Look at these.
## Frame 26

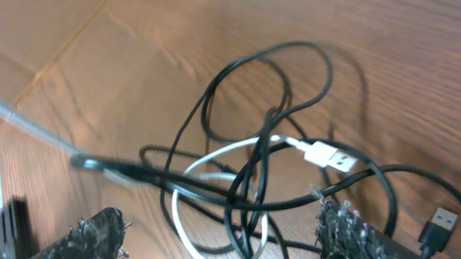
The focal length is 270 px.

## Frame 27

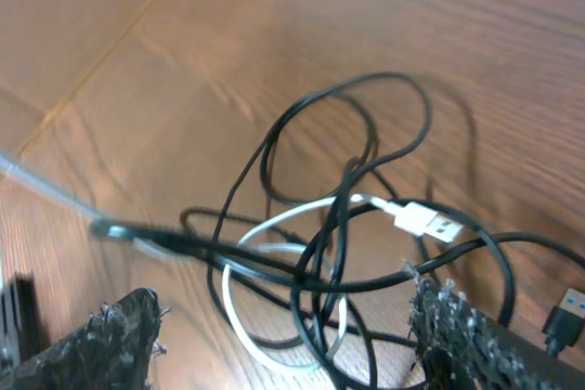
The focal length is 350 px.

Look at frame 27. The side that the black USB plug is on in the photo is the right.
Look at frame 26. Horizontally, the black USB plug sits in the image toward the right.
